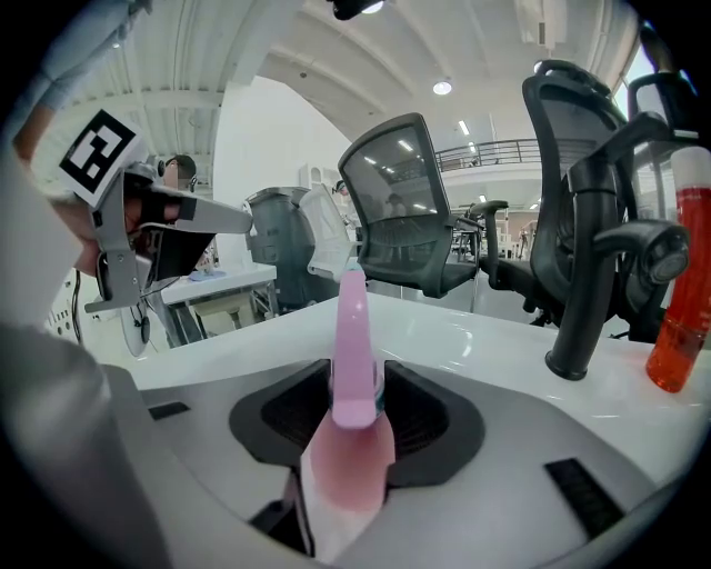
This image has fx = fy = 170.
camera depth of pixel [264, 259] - 1216mm
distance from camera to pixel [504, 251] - 3827mm
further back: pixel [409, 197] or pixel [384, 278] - pixel [384, 278]
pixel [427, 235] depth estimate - 563mm
